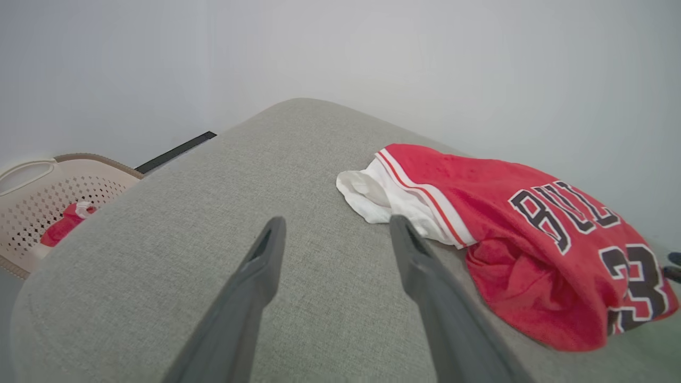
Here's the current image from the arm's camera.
The distance of the surface at (244,343) from the surface at (121,118) is about 842 mm.
In this image, the depth of the surface at (121,118) is roughly 672 mm.
Between the surface at (244,343) and the surface at (562,174), the one that comes first in depth is the surface at (244,343).
The estimated depth of the surface at (425,83) from the camera is 588 mm.
Between the surface at (539,268) and the surface at (82,108), the one more in the foreground is the surface at (539,268).
Measured point to point, the surface at (425,83) and the surface at (539,268) are 486 mm apart.
